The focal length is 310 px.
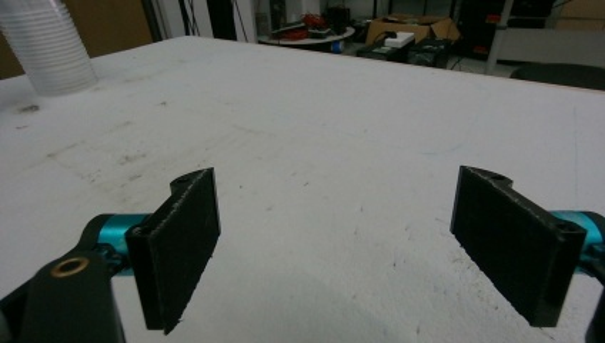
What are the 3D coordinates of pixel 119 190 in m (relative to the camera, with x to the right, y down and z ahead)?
(-0.127, 0.014, 0.214)

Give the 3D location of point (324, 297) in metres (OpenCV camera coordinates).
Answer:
(0.010, 0.057, 0.140)

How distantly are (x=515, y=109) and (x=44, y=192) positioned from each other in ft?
1.284

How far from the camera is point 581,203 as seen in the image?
0.180 m

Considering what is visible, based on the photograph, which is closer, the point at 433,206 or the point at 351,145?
the point at 433,206

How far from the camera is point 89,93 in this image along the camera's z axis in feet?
1.261

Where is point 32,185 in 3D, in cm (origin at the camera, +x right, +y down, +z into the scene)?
(-19.8, 1.0, 22.5)

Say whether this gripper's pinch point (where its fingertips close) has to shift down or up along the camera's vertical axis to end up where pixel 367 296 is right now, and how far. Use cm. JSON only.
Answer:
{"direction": "down", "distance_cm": 5.0}

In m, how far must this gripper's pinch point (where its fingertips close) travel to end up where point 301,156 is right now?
0.127

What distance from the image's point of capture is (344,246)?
0.163 meters

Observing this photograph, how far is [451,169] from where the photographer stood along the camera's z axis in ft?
0.701

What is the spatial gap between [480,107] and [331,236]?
21.6cm

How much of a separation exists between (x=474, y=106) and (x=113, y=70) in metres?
0.486

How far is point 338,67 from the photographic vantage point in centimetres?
41.0

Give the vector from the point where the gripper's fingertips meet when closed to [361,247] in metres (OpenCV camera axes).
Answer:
(0.022, 0.034, 0.050)

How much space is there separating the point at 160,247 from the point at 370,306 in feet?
0.334

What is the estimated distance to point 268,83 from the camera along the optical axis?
37.7cm

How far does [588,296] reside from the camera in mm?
133

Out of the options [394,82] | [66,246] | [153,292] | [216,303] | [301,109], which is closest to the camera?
[153,292]

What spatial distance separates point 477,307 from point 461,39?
2358mm

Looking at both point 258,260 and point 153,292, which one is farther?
point 258,260

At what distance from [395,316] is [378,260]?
0.096 ft

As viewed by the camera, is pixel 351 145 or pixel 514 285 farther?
pixel 351 145

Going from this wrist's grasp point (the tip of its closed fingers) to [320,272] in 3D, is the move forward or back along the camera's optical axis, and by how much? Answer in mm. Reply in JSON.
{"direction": "forward", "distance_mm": 38}

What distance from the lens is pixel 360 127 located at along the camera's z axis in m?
0.270

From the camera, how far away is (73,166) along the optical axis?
244mm

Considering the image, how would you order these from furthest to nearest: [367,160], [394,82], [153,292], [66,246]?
[394,82]
[367,160]
[66,246]
[153,292]
